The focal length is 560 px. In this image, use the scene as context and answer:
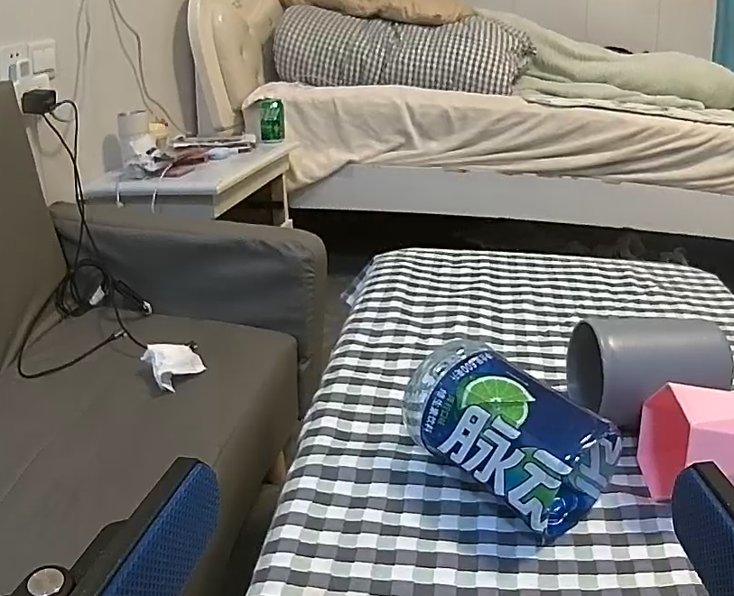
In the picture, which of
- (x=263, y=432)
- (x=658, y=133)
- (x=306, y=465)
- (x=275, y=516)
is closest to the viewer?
(x=275, y=516)

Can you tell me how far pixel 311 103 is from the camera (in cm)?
153.9

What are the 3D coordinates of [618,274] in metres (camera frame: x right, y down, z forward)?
(0.271, -0.026, 0.558)

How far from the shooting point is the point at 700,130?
4.331 feet

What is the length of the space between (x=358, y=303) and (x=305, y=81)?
1.39 meters

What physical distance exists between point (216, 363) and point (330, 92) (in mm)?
1026

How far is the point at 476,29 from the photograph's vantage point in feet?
5.28

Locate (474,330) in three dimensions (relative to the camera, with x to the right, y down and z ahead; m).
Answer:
(0.089, 0.028, 0.458)

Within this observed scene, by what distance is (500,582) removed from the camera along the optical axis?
0.785 ft

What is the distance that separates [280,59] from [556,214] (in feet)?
3.30

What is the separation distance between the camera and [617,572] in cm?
23.5

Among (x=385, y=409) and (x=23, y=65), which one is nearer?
(x=385, y=409)

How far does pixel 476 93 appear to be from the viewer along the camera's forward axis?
152.6 centimetres

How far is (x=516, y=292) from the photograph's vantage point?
529 millimetres

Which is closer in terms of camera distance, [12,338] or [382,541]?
[382,541]

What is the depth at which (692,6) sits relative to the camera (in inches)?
91.83

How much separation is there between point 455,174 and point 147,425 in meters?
1.12

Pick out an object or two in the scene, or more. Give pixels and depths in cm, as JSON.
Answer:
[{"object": "pink faceted cup", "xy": [725, 435], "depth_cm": 24.4}, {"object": "blue drink bottle", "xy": [515, 438], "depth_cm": 25.3}, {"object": "grey round cup", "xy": [649, 377], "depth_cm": 30.4}]
